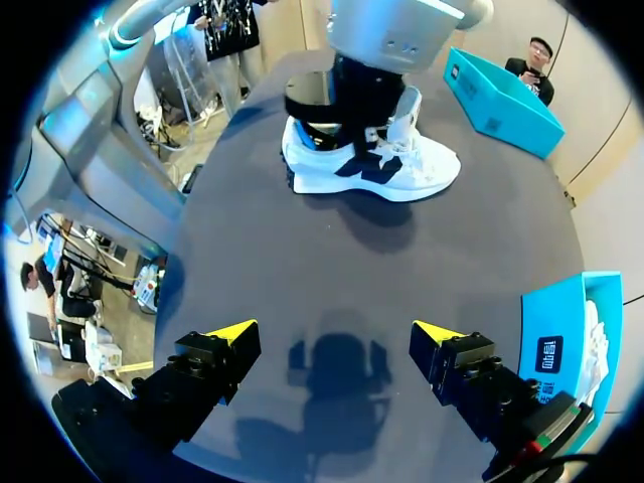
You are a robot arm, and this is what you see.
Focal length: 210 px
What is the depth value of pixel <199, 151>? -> 151.0 centimetres
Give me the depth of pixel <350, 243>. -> 30.3 centimetres
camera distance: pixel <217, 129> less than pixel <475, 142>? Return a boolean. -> False
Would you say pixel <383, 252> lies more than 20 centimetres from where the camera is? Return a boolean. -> True
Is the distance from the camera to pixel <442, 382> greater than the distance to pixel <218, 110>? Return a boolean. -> False
